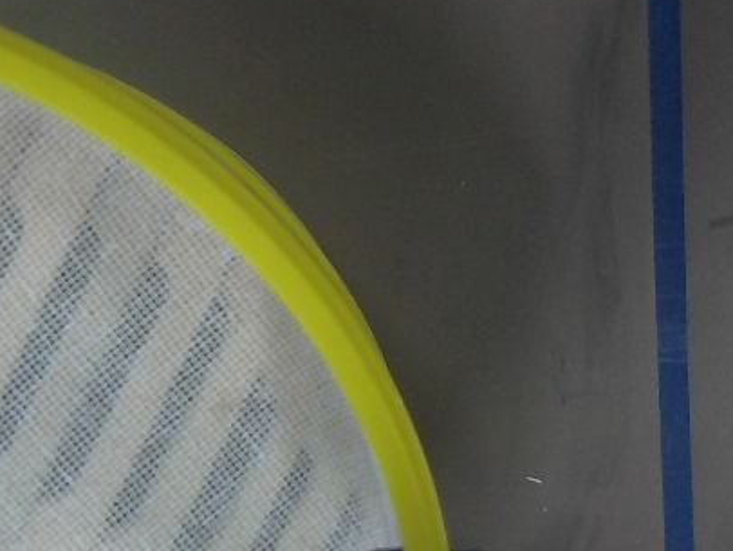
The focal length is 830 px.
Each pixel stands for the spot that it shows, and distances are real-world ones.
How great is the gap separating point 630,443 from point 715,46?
0.125m

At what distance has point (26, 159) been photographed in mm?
148

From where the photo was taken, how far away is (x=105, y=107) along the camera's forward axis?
0.117 m

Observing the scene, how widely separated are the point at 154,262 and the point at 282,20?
0.363 ft

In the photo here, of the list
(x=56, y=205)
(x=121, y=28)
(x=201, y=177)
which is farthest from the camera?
(x=121, y=28)

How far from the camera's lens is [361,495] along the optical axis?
0.522 feet

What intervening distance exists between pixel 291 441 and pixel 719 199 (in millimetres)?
167

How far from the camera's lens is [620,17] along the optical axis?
0.248 m

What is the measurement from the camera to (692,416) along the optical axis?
0.266 metres

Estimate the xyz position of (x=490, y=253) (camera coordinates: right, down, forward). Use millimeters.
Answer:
(38, -7, 253)

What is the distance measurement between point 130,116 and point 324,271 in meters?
0.037

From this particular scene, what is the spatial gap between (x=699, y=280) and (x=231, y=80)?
0.510ft

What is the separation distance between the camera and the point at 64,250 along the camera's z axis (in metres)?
0.153

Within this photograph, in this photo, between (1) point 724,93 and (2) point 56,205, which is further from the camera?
(1) point 724,93

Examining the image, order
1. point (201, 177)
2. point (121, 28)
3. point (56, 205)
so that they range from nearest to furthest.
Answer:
1. point (201, 177)
2. point (56, 205)
3. point (121, 28)

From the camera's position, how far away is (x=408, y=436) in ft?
0.434

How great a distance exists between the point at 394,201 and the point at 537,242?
0.046 m

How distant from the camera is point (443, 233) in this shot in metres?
0.251

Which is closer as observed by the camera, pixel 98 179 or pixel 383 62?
pixel 98 179

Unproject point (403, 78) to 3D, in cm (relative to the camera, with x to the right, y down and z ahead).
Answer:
(1.1, -5.7, 24.5)

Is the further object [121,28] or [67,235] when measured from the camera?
[121,28]

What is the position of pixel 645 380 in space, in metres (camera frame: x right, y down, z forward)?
(0.088, 0.033, 0.263)

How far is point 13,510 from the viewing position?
16.2 cm
